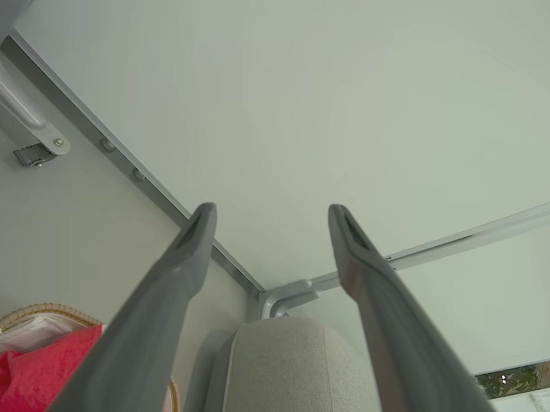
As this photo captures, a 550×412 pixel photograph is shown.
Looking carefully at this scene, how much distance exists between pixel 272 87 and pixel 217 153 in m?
0.190

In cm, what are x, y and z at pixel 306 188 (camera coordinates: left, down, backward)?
(-7.8, -4.4, -68.4)

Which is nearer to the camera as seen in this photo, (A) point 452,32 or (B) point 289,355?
(A) point 452,32

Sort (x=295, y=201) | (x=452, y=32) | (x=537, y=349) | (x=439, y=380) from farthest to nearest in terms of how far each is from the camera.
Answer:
(x=537, y=349) → (x=295, y=201) → (x=452, y=32) → (x=439, y=380)

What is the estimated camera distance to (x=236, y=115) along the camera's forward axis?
0.566 m

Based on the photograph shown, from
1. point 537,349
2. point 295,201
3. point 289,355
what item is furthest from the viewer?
point 537,349

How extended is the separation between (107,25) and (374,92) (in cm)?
50.3

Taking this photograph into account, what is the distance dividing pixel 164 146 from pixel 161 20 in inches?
9.91

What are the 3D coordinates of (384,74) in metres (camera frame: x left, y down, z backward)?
(-0.200, -0.242, -0.503)

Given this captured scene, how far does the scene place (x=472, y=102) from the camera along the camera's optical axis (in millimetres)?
527

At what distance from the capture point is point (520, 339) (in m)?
1.128

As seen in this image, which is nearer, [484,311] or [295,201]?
[295,201]

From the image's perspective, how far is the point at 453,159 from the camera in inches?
24.22

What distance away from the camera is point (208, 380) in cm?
68.4

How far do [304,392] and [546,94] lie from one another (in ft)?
2.330

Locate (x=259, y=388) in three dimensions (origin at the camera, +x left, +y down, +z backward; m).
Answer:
(0.030, 0.357, -0.546)

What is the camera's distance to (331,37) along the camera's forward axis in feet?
1.535

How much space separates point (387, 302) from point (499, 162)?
728mm

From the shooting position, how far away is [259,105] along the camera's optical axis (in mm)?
552

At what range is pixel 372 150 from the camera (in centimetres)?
61.2

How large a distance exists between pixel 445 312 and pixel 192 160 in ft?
3.309

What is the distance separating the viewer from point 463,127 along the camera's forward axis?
56.3cm

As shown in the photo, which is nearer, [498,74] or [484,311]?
[498,74]
